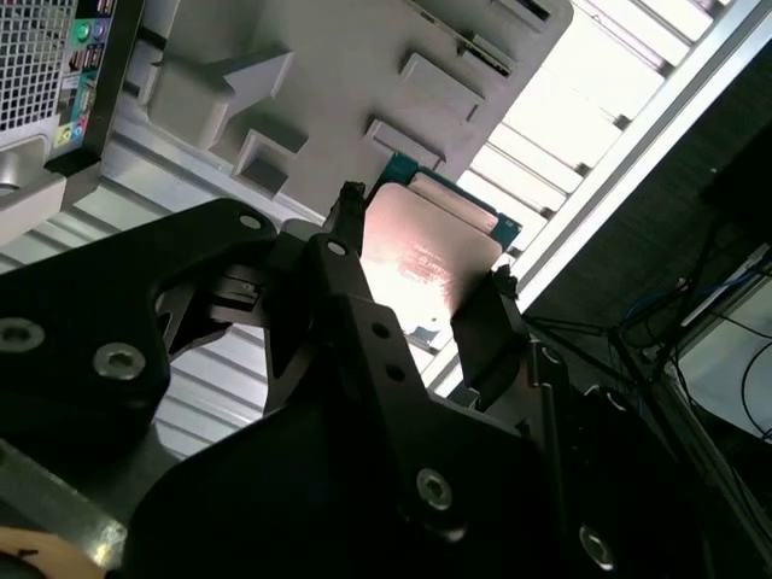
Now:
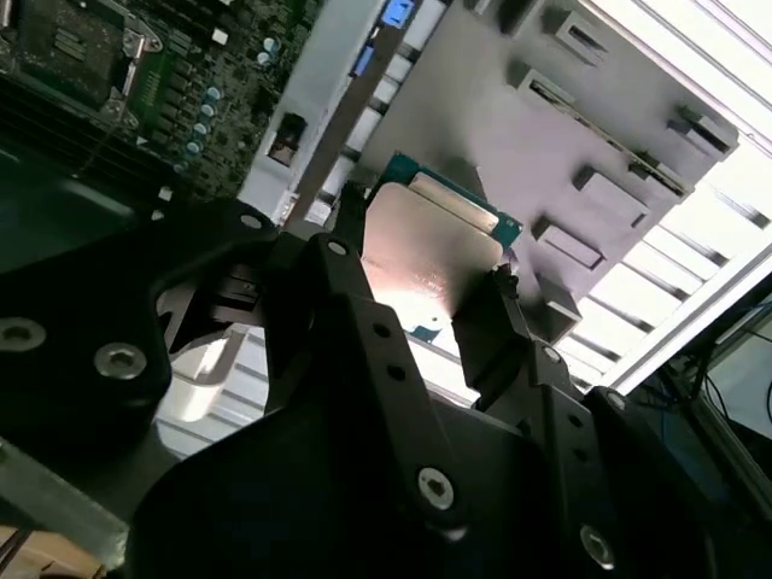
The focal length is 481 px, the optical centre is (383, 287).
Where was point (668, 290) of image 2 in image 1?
[532, 205]
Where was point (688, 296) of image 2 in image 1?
[554, 213]
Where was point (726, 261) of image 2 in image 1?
[590, 170]
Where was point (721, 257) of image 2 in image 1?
[586, 167]
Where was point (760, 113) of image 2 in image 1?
out of view
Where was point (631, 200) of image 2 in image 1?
[464, 90]
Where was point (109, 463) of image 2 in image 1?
on the gripper
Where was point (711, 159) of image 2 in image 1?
[547, 41]
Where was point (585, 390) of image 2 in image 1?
hidden
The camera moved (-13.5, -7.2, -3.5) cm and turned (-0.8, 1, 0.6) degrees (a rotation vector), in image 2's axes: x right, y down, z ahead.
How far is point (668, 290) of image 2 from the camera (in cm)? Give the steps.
Same point in image 1: (532, 205)
Lens distortion: small
With the camera's turn undone = (532, 205) rotated by (0.8, -1, -0.6) degrees = (522, 197)
Disparity in x = 522 − 668 = -146 px
Pixels from centre = 522 − 383 = 139 px
Depth = (focal length × move right − pixels from centre × move ahead) ÷ disparity = (481 × (-13.5) − 139 × (-3.5)) ÷ (-146) = (-6493.5 − (-486.5)) ÷ (-146) = -6007 ÷ (-146) = 41.1 cm
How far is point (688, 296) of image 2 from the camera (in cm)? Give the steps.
Same point in image 1: (554, 213)
Lens distortion: small
With the camera's turn undone = (554, 213) rotated by (0.8, -1, -0.6) degrees = (544, 205)
Disparity in x = 544 − 688 = -144 px
Pixels from centre = 544 − 383 = 161 px
Depth = (focal length × move right − pixels from centre × move ahead) ÷ disparity = (481 × (-13.5) − 161 × (-3.5)) ÷ (-144) = (-6493.5 − (-563.5)) ÷ (-144) = -5930 ÷ (-144) = 41.2 cm
